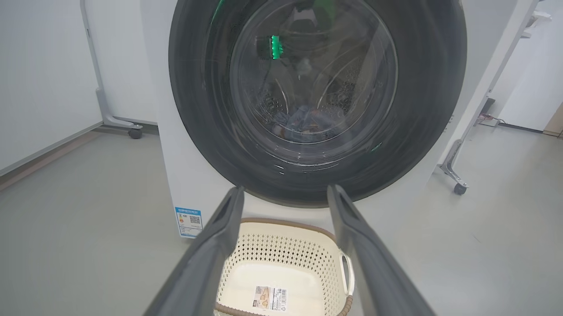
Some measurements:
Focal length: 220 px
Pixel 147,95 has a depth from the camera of 983 mm.
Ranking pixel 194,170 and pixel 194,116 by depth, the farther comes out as pixel 194,170.
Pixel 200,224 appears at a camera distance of 533 mm.
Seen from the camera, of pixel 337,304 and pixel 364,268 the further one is pixel 337,304.
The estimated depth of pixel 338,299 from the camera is 404 mm.
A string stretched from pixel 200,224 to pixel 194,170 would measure 164 mm.
